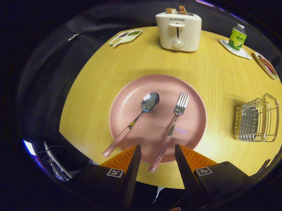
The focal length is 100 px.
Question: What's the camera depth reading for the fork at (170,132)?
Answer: approximately 0.173 meters

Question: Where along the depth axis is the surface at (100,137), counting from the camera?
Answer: approximately 0.236 meters

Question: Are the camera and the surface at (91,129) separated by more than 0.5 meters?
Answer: nope

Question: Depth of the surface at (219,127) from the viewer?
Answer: approximately 0.150 meters

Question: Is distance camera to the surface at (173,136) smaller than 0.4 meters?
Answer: yep

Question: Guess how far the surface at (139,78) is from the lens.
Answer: approximately 0.222 meters

